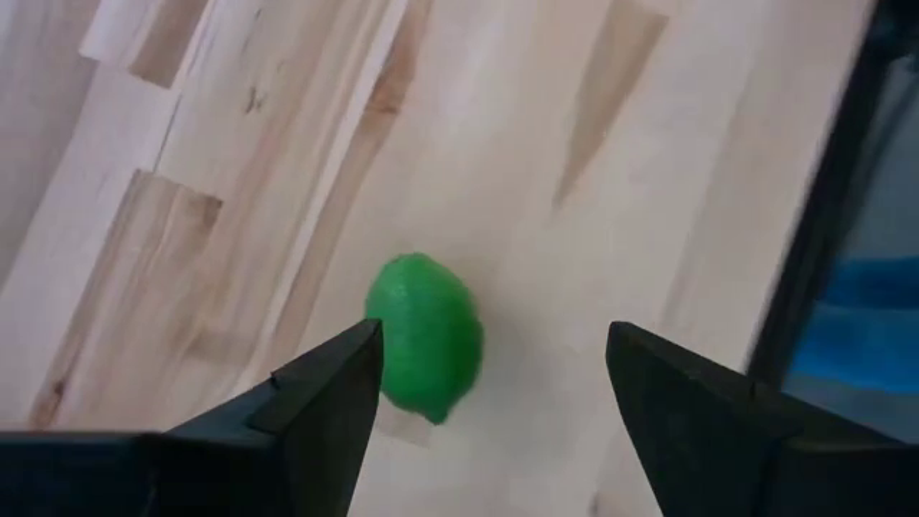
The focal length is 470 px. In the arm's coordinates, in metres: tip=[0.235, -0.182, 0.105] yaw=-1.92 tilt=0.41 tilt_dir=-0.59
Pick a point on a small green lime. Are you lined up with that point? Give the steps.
Small green lime: at (424, 338)
Spot straight below the gripper: (471, 320)
Gap right in the image ≈ -0.018 m
Gap up in the image ≈ -0.006 m
Image right, in the arm's axes = (cos(yaw), sin(yaw)) = (cos(-1.92), sin(-1.92)) = (-0.342, -0.940)
Image up, in the arm's axes = (-sin(yaw), cos(yaw)) = (0.940, -0.342)
Move = gap right × image right + gap up × image up = -0.018 × (-0.342, -0.940) + (-0.006) × (0.940, -0.342) = (0.001, 0.019) m
New position = tip + move = (0.235, -0.182) + (0.001, 0.019) = (0.236, -0.163) m
Distance to move = √(0.001² + 0.019²) = 0.019 m
Lined up (within 0.02 m)? 0.019 < 0.02, so yes
